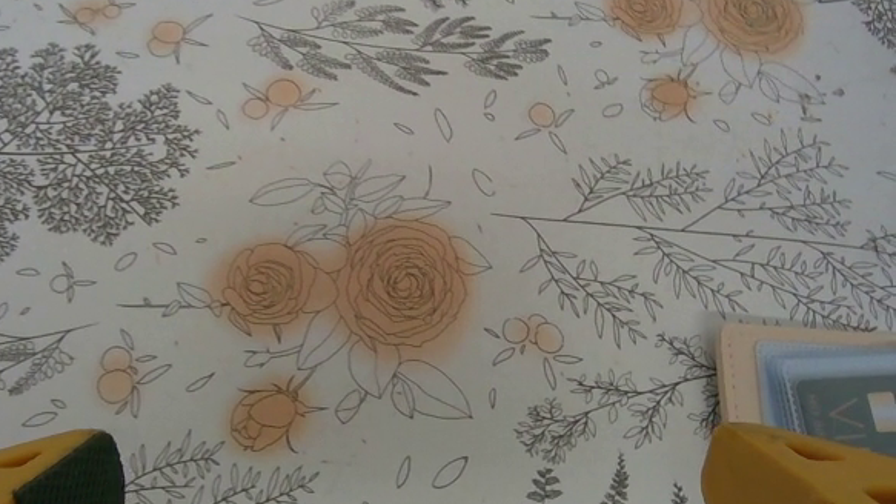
Q1. Teleop check — nudging the hand 5 centimetres forward, would it still be short of the dark card? Answer in JSON.
A1. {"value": true}

Q2. how much do we shift the wrist sideways to center the fingers on the dark card
Measure in cm. Answer in JSON. Use signs: + is right.
A2. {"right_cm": 13}

